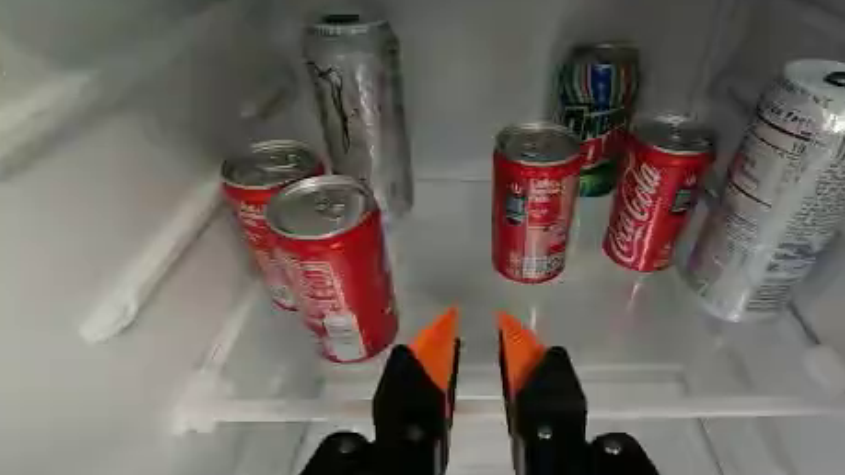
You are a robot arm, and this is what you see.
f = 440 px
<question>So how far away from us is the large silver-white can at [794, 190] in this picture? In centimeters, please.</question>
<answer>Approx. 22.9 cm.</answer>
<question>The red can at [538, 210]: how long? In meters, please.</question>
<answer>Approx. 0.112 m.</answer>
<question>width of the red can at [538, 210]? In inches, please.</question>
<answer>Approx. 2.1 in.</answer>
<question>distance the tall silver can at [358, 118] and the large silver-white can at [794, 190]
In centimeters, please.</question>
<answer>Approx. 27.4 cm.</answer>
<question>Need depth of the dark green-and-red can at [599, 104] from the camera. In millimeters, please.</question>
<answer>Approx. 343 mm.</answer>
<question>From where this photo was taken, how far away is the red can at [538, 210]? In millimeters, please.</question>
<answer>Approx. 279 mm.</answer>
